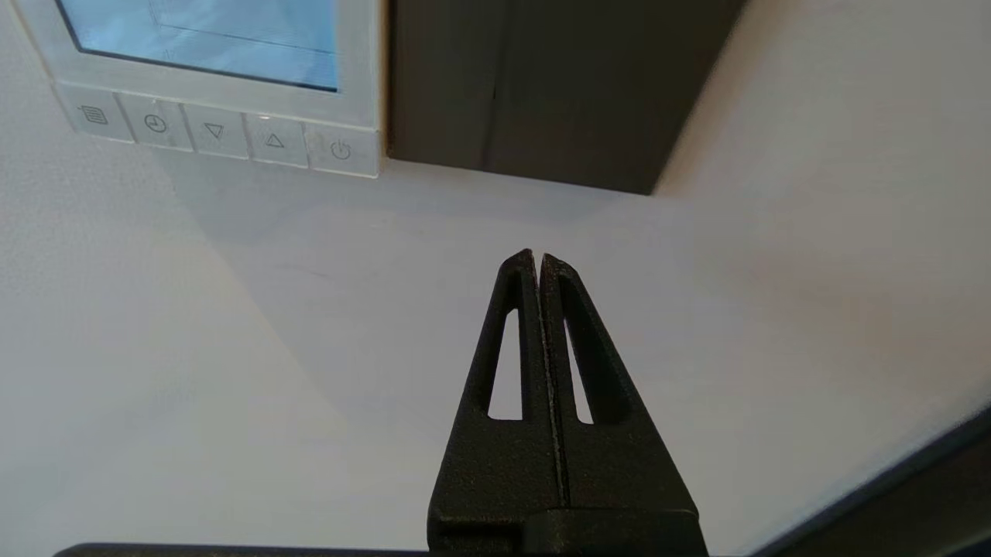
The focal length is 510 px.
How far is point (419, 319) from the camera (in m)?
0.218
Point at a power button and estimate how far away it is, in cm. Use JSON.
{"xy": [341, 151], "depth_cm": 14.1}
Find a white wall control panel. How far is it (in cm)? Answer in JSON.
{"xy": [217, 76], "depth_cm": 12.7}
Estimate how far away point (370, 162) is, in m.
0.143
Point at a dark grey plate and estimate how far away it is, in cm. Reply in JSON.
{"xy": [542, 85], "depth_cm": 13.3}
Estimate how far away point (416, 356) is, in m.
0.236
